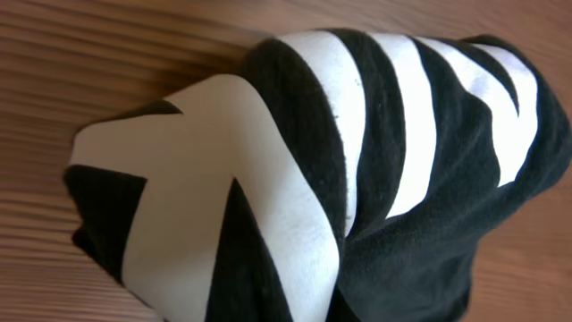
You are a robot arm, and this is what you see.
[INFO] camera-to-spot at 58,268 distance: 16cm
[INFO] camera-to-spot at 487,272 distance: 22cm
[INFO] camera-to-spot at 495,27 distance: 17cm
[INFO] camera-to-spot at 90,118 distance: 14cm
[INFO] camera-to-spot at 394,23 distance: 16cm
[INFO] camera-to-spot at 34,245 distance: 16cm
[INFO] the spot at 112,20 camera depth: 14cm
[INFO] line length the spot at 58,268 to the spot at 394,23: 23cm
